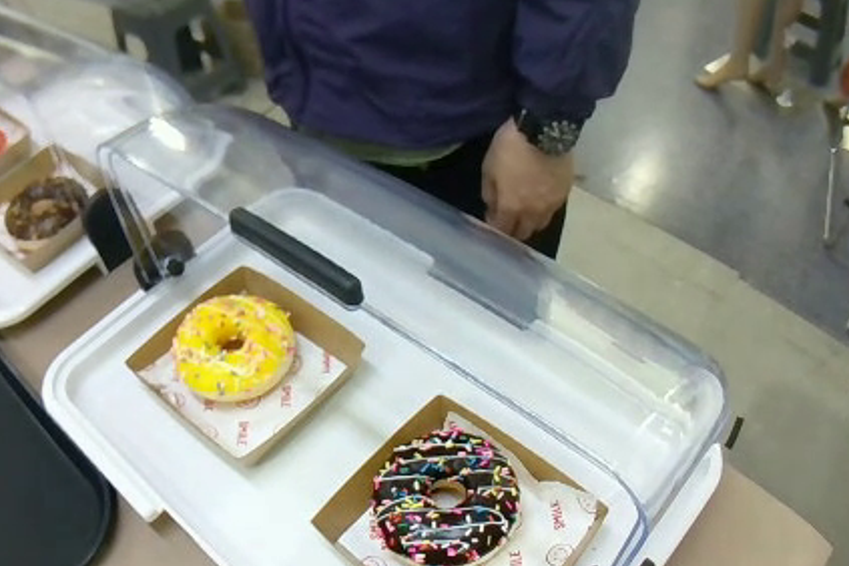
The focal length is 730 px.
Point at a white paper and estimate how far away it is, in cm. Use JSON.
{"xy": [558, 514], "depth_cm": 44.1}
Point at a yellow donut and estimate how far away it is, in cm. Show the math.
Location: (233, 344)
Edge pixels: (173, 349), (296, 349)
Size in pixels = 296 - 173 = 123 px
Real size ≈ 9.6 cm
Distance = focal length · real size / size in pixels = 730 · 9.6 / 123 = 57.0 cm
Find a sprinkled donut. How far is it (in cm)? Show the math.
Location: (446, 468)
Edge pixels: (376, 523), (515, 477)
Size in pixels = √((515 - 376)² + (523 - 477)²) = 146 px
Real size ≈ 9.2 cm
Distance = focal length · real size / size in pixels = 730 · 9.2 / 146 = 46.0 cm
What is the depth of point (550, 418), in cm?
50.1
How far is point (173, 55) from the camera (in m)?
2.008
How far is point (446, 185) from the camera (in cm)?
80.2
